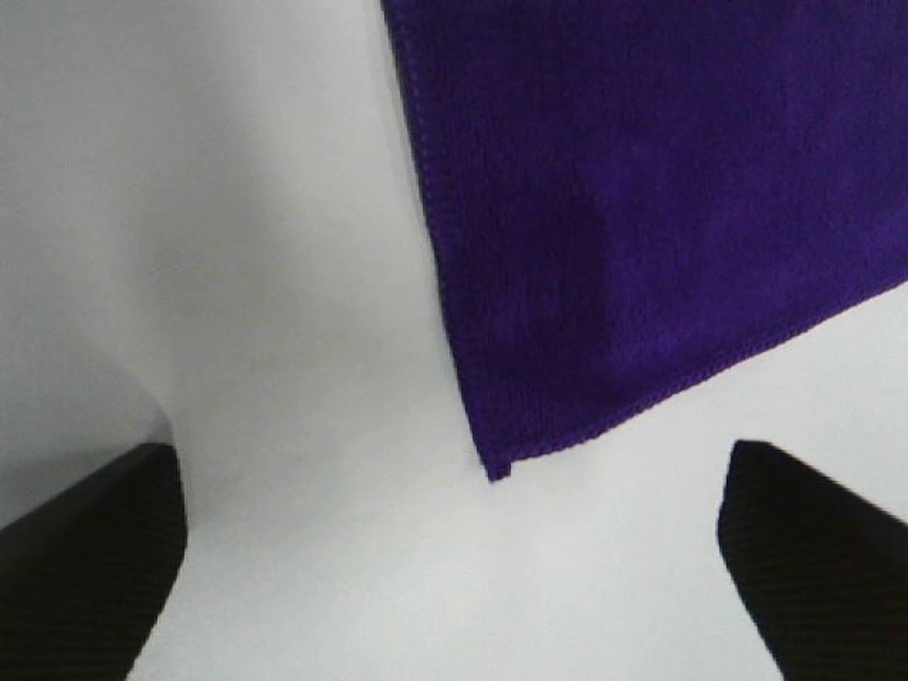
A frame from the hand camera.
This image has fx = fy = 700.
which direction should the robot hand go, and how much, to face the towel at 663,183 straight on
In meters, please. right: 0.046, then up: 0.044
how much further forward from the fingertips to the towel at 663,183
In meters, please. 0.048
